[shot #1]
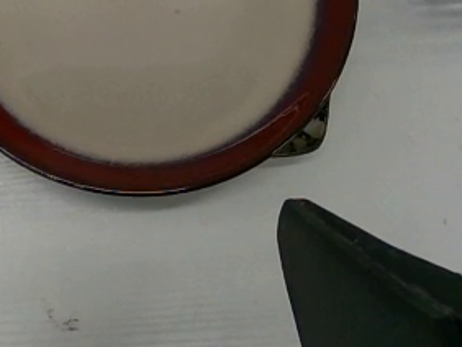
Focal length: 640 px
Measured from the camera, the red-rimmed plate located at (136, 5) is 0.298 m away.
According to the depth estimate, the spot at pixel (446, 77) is 0.354 m from the camera.
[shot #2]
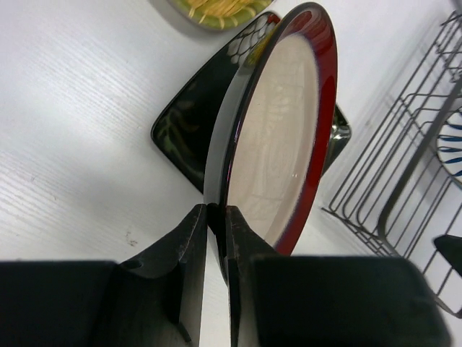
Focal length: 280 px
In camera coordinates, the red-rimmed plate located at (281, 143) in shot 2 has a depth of 0.224 m.
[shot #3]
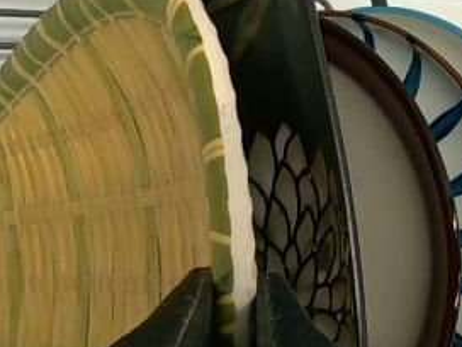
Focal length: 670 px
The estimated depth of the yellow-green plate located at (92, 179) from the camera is 0.226 m.
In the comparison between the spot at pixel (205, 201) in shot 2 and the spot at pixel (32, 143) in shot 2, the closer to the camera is the spot at pixel (205, 201) in shot 2.
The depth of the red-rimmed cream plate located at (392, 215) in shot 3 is 0.232 m.
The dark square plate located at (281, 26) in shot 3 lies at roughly 0.206 m from the camera.
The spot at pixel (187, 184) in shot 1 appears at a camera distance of 0.277 m.
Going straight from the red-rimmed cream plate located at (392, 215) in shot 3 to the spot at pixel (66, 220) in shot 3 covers 0.117 m.
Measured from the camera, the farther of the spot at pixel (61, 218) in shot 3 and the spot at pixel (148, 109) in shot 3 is the spot at pixel (61, 218) in shot 3.
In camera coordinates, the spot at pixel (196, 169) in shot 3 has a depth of 0.170 m.
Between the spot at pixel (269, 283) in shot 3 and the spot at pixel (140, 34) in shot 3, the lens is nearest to the spot at pixel (269, 283) in shot 3.
